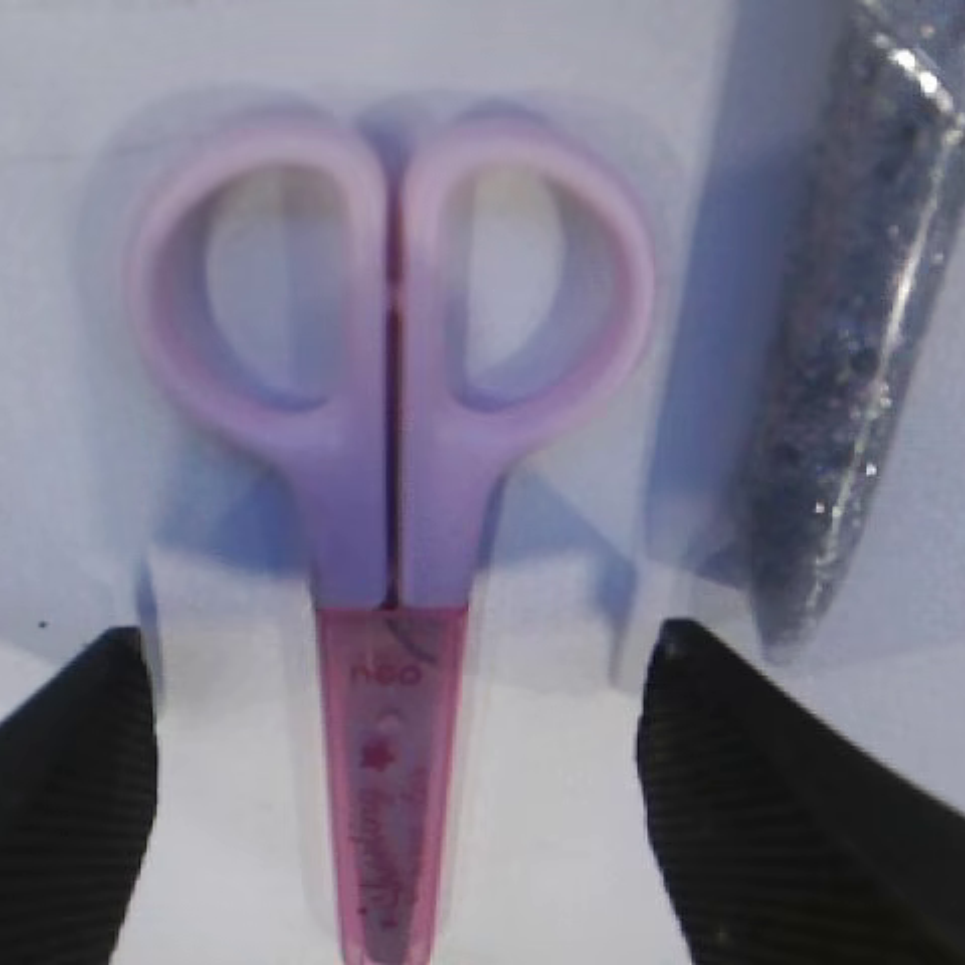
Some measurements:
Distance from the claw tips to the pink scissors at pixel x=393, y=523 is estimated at 0.8 inches.
